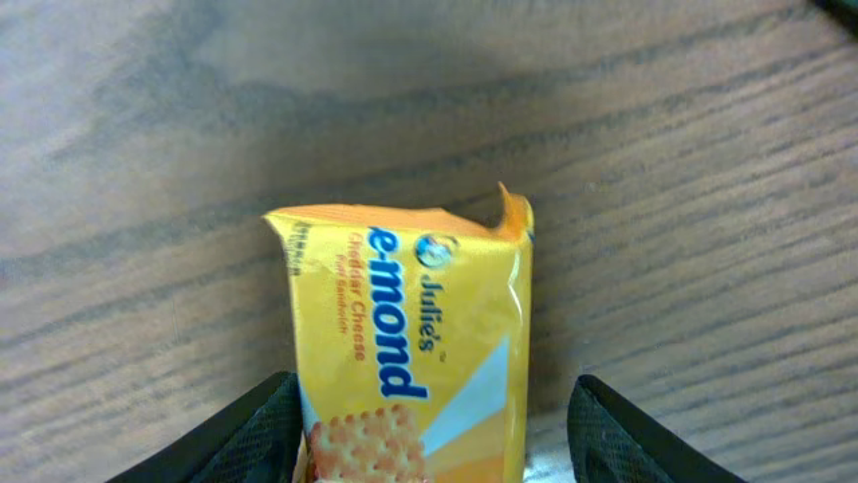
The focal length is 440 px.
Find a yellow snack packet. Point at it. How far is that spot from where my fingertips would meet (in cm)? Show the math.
Where the fingertips would meet: pixel (427, 396), depth ≈ 9.5 cm
Yellow snack packet: pixel (409, 277), depth ≈ 7.9 cm
Ahead = object depth − fingertip depth = 7.9 − 9.5 = -1.6 cm
Right of the fingertips ≈ -0.3 cm
Down from the fingertips ≈ -2.7 cm
Distance = √(ahead² + right² + down²) = √((-1.6)² + (-0.3)² + (-2.7)²) = 3.2 cm
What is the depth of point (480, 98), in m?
0.112
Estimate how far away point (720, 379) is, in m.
0.107
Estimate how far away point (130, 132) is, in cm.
12.0
